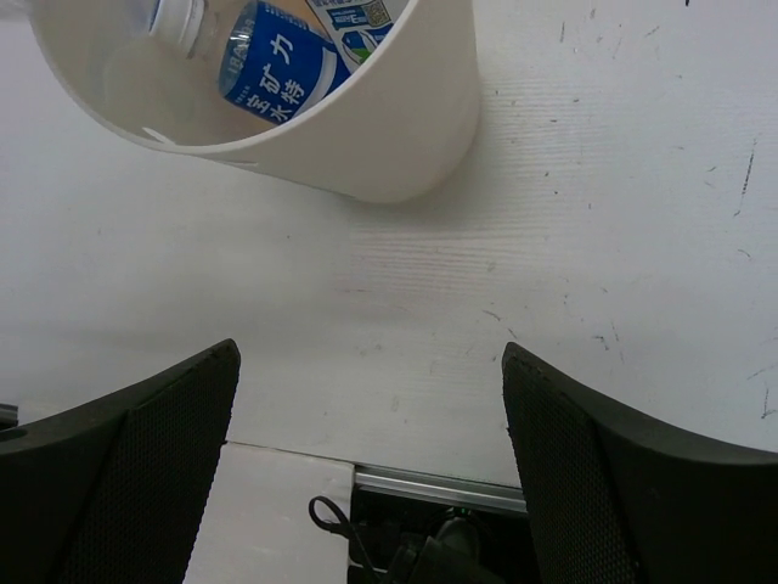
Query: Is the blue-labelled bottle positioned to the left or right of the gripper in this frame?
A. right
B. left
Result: B. left
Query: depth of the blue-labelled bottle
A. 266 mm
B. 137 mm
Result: A. 266 mm
